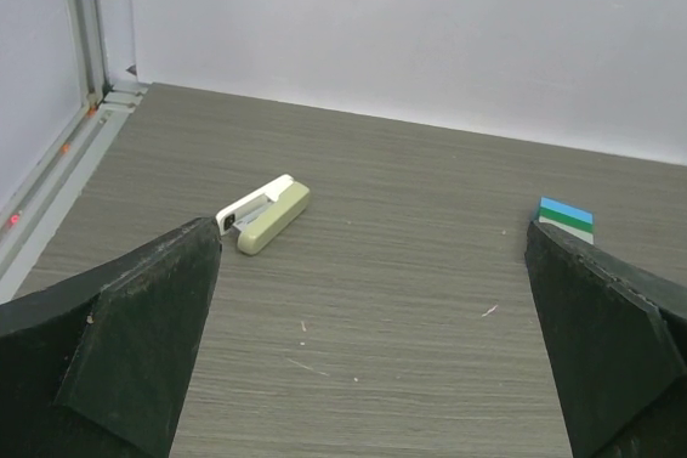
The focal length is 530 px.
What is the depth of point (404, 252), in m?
0.564
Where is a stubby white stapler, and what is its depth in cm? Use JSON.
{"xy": [261, 214], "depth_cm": 52.7}
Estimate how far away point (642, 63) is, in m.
0.754
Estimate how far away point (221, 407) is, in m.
0.396
